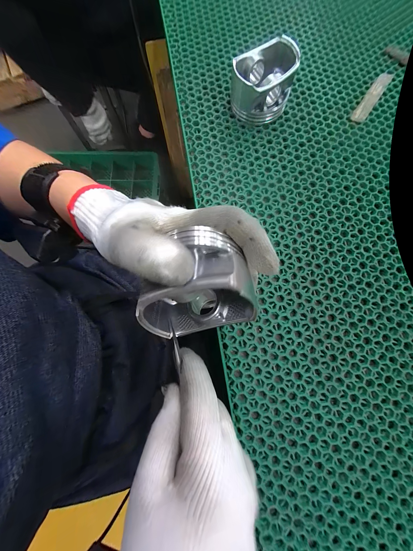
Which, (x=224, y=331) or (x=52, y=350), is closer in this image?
(x=52, y=350)

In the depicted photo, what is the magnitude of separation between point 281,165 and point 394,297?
207 millimetres

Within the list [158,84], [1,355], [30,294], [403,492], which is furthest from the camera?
[158,84]

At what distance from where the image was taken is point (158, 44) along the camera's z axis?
54.5 centimetres

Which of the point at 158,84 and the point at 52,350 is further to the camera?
the point at 158,84

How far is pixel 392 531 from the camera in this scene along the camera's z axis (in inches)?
6.97

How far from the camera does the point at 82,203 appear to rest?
154 mm

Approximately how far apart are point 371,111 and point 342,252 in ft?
0.685

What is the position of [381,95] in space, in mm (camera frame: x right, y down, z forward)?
(243, -250, 267)

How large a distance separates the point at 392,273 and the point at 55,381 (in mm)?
358

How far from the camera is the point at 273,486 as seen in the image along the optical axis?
0.185 meters

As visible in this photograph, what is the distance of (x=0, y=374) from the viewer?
0.391 ft

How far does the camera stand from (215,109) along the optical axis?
0.268m

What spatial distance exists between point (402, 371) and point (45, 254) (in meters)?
0.376

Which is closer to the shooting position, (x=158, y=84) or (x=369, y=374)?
(x=369, y=374)

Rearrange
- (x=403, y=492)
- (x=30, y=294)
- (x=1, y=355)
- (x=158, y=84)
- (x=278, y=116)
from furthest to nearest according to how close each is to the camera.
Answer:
(x=158, y=84), (x=278, y=116), (x=403, y=492), (x=30, y=294), (x=1, y=355)

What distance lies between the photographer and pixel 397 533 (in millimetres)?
177

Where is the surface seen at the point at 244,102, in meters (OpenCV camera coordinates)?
(0.050, -0.228, 0.253)

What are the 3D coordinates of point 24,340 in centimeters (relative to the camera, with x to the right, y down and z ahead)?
(-12.9, 4.6, 13.6)

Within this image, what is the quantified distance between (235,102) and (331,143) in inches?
5.54

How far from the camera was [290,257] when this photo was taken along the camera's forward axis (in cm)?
23.0

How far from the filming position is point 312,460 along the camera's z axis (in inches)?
7.41

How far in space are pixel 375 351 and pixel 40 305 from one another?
328 mm
